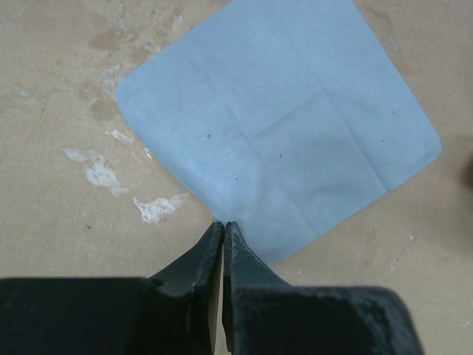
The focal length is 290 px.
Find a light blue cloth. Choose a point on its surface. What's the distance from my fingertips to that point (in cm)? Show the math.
Where the fingertips would meet: at (224, 228), depth ≈ 14.8 cm
Light blue cloth: at (278, 110), depth ≈ 15.8 cm
Forward = object depth - fingertip depth = 15.8 - 14.8 = 1.0 cm
Right of the fingertips ≈ 2.9 cm
Down from the fingertips ≈ -6.3 cm
Distance = √(forward² + right² + down²) = √(1.0² + 2.9² + (-6.3)²) = 7.0 cm
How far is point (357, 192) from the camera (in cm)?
16.1
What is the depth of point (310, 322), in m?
0.031
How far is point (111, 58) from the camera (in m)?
0.157
